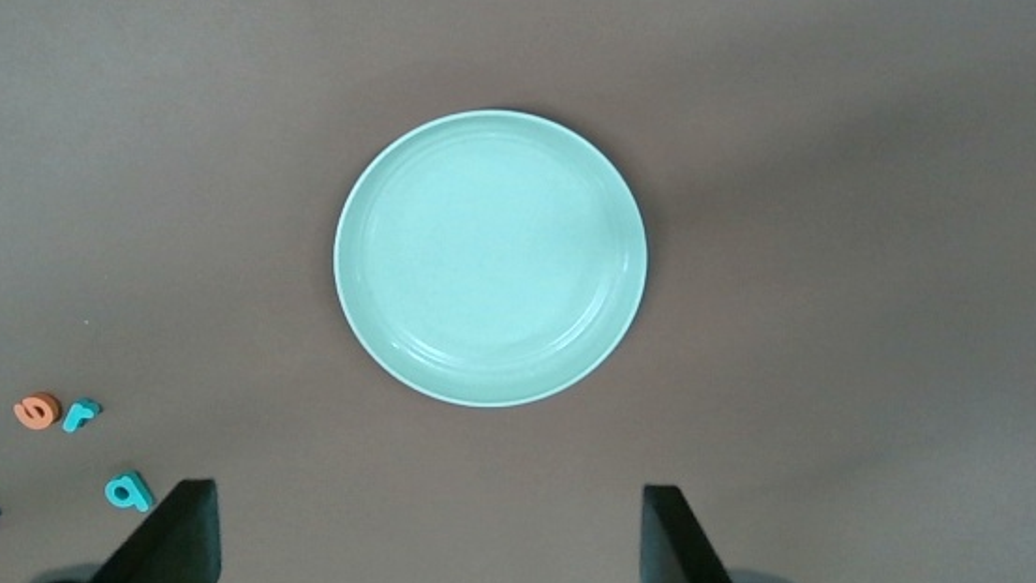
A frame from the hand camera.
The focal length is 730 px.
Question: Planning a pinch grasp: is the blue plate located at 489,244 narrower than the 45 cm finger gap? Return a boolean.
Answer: True

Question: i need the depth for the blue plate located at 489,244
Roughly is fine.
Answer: I'd say 48 cm.

